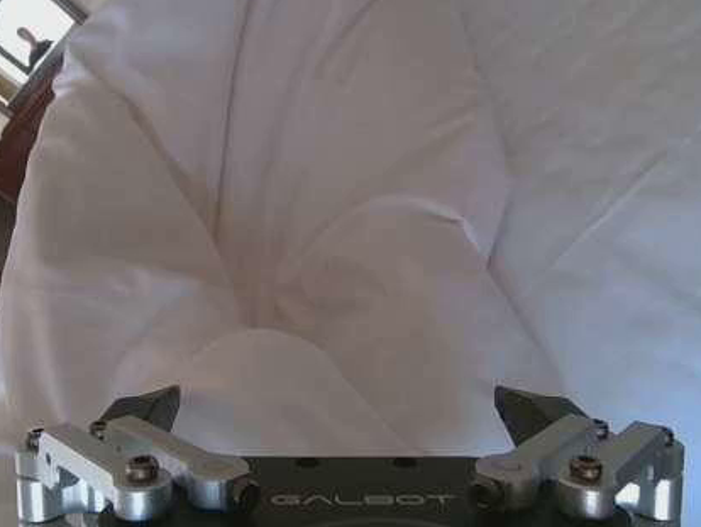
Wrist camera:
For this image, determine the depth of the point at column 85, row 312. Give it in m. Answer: 0.321 metres
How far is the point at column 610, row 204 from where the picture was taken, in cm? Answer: 39.6 centimetres
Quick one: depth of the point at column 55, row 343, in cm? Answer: 31.1 centimetres
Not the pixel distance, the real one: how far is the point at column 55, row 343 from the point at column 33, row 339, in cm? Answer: 1.3 centimetres
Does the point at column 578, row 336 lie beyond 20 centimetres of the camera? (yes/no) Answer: yes
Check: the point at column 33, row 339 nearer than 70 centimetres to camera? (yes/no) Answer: yes
